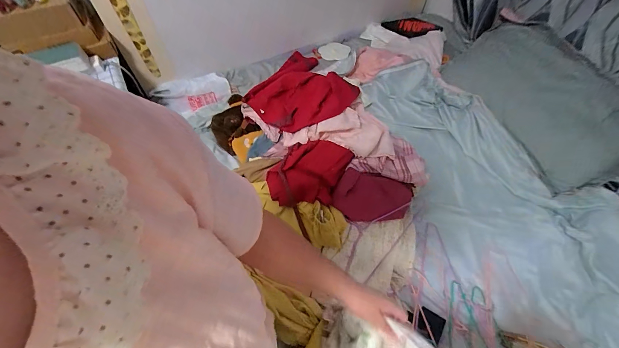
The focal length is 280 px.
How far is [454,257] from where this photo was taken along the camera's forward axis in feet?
2.869

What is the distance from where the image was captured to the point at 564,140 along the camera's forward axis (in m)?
1.142

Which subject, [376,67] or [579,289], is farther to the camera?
[376,67]

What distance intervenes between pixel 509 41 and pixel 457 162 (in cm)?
58.3

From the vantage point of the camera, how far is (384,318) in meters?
0.448

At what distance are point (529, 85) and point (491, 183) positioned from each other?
515 millimetres

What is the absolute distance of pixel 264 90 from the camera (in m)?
1.070

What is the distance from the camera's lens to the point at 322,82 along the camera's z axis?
1.050 meters

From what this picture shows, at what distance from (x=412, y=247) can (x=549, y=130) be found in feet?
2.796

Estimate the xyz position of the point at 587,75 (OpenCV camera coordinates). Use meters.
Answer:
(1.010, -0.358, 1.020)

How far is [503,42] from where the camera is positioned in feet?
3.841

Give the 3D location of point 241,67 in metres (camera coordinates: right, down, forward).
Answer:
(-0.296, -0.466, 1.227)

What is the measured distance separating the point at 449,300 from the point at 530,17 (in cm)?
110.6

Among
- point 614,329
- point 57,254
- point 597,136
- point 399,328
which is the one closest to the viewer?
point 57,254

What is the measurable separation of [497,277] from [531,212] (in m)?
0.273

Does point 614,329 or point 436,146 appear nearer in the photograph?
point 614,329

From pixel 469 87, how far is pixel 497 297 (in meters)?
0.948

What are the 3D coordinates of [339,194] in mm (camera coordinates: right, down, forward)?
(86, 59, 810)

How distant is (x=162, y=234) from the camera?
185 millimetres

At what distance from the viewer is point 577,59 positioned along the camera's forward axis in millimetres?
1014

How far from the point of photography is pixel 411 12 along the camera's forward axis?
4.813 ft

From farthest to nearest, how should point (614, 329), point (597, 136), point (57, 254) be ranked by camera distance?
point (597, 136) → point (614, 329) → point (57, 254)
